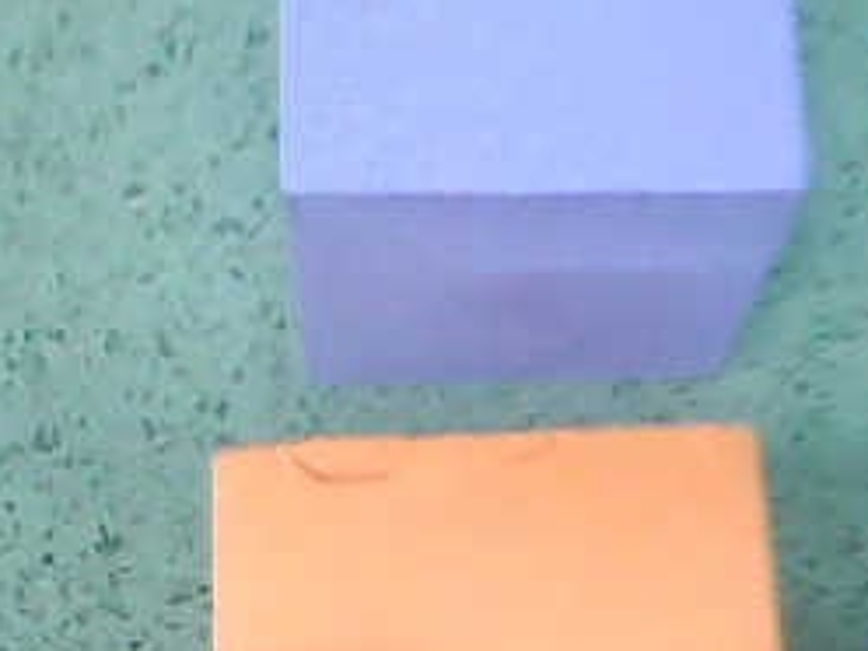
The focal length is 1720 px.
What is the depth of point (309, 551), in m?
0.177
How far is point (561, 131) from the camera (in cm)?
19.2
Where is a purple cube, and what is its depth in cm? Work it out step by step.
Location: (540, 78)
Endpoints: (281, 59), (796, 59)
Span in pixels = 796 - 281 = 515 px
Physical span: about 5.8 cm
Distance = focal length * physical span / span in pixels = 1720 * 5.8 / 515 = 19.4 cm
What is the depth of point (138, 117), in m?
0.255
